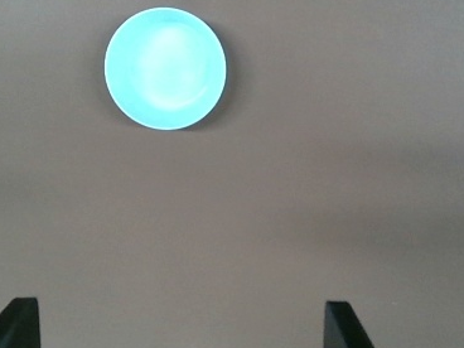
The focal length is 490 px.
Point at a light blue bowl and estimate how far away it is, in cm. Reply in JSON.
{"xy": [167, 68], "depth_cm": 51.7}
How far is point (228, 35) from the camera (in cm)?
51.3
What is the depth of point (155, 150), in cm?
54.2
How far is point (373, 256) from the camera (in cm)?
55.5
